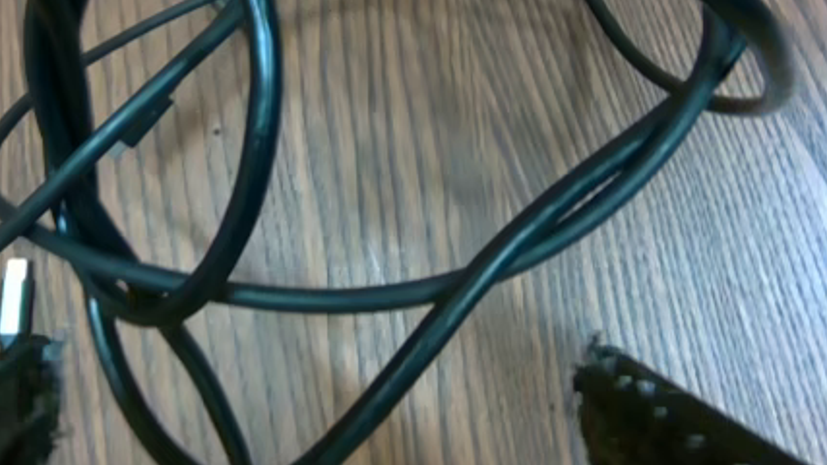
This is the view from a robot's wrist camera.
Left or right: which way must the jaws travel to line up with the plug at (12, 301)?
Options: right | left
left
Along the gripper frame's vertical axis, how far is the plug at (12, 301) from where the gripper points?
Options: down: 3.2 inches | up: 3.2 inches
down: 3.2 inches
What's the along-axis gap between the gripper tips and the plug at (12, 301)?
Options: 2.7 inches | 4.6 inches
4.6 inches
